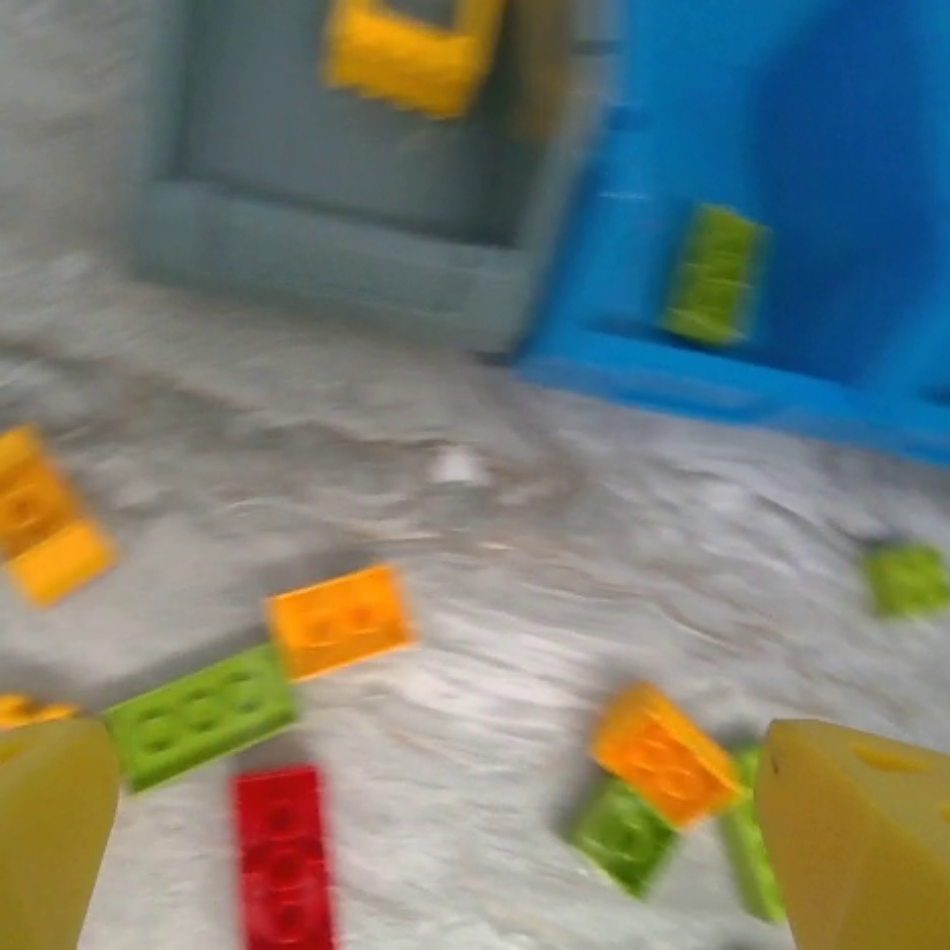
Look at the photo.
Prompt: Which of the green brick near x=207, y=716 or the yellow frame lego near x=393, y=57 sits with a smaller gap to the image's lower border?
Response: the green brick

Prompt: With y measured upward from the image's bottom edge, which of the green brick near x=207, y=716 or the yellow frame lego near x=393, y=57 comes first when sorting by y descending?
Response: the yellow frame lego

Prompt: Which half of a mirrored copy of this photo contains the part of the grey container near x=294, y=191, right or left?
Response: right

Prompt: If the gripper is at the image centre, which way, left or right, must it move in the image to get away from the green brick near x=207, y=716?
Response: right

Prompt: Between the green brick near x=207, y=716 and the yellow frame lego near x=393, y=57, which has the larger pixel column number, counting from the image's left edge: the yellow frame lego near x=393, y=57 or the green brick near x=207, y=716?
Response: the yellow frame lego

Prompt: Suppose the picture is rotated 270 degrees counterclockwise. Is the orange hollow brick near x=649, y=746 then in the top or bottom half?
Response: bottom

